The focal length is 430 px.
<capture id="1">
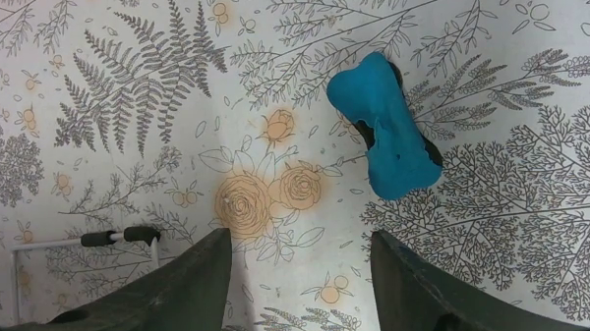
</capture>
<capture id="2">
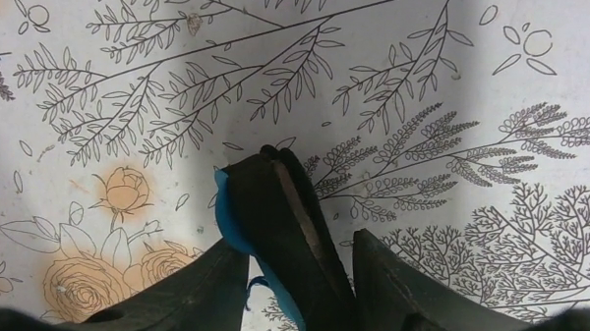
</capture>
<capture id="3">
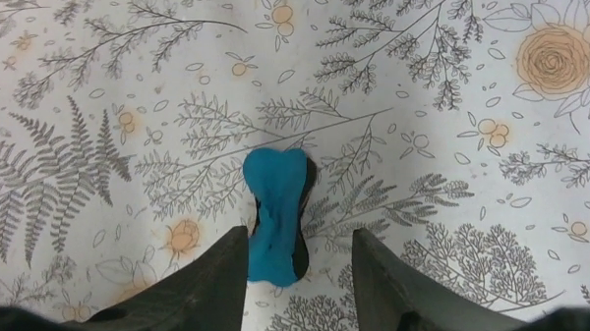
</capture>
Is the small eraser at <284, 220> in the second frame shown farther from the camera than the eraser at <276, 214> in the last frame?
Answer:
No.
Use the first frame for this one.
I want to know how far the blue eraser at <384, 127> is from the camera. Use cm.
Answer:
21.3
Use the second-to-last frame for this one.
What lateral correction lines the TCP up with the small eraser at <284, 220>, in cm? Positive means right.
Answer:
-0.4
